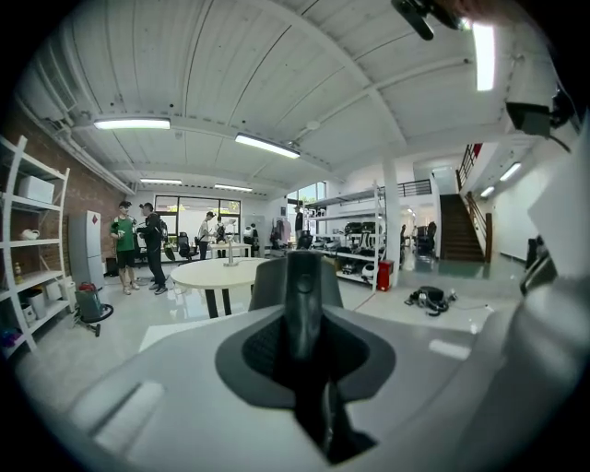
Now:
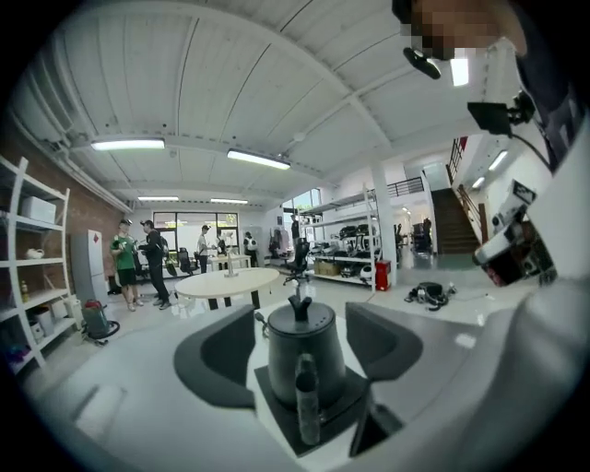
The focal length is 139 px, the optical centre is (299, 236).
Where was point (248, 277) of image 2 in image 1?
[248, 268]
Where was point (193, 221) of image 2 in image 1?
[195, 206]
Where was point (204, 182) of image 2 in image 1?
[208, 167]
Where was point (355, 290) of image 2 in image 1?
[355, 288]
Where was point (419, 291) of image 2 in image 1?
[421, 295]
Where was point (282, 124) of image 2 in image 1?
[295, 111]
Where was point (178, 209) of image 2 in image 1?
[181, 193]
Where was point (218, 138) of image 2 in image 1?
[226, 122]
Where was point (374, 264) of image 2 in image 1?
[377, 263]
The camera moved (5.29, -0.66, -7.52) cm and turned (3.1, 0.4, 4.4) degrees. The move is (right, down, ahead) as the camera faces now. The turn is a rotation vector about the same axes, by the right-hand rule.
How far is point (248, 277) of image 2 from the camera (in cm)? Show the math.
Match in image 1: (248, 268)
Lens distortion: small
Corrected for the turn = (248, 268) rotated by (-3.1, -0.4, -4.4) degrees = (249, 280)
Shift in y = 280 − 277 = 3 px, too small to triangulate
Estimated depth ≈ 120.3 cm
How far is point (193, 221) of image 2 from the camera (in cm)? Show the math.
Match in image 1: (195, 206)
Lens distortion: too large to triangulate
Estimated depth ≈ 401.8 cm
